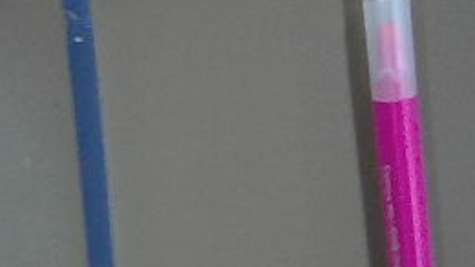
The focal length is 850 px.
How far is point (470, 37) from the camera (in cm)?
29.9
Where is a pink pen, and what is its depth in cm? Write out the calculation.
Position in the image: (388, 11)
Edge pixels: (379, 176), (424, 172)
Apparent size = sqrt((424 - 379)**2 + (176 - 172)**2) = 45 px
True size ~ 1.6 cm
Distance from the camera = focal length * true size / apparent size = 850 * 1.6 / 45 = 30.2 cm
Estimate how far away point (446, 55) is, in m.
0.30
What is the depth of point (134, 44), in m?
0.30
